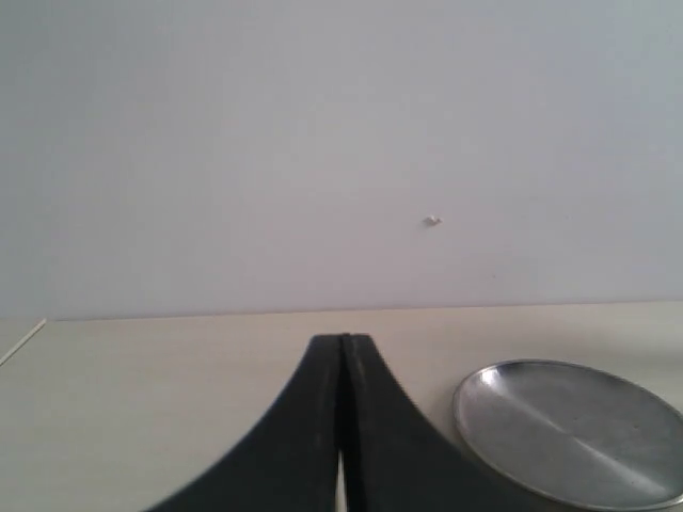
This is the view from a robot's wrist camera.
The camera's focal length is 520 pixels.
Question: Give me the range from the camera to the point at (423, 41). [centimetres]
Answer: It's about 60.3 cm away.

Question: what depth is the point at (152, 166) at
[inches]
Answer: About 25.0 in from the camera.

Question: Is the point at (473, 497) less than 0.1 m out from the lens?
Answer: Yes

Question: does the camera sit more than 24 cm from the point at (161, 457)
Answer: Yes

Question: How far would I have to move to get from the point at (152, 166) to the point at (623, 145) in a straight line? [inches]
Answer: Looks like 22.8 in.

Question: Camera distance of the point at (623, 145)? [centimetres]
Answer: Estimated at 65.8 cm.

